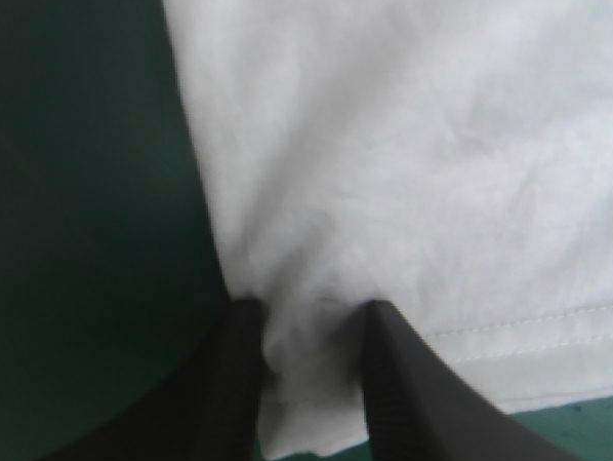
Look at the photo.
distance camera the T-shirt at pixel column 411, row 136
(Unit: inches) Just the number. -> 4.1
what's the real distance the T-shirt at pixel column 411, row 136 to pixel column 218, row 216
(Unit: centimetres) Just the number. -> 4.3
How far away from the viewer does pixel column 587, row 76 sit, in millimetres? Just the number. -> 103
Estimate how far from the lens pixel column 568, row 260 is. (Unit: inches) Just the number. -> 4.5
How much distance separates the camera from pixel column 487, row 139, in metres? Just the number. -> 0.105
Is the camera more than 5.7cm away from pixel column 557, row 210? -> Yes
